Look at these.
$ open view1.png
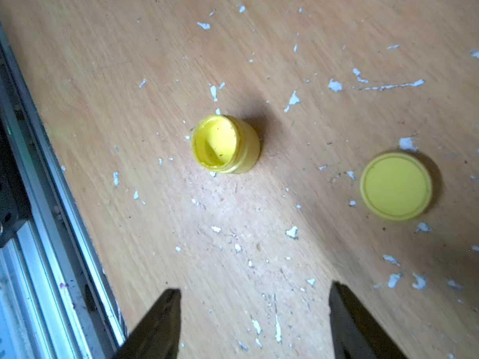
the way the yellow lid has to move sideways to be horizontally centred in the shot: left.
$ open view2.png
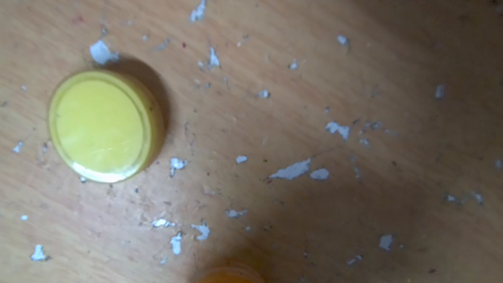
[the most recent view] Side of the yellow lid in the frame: left.
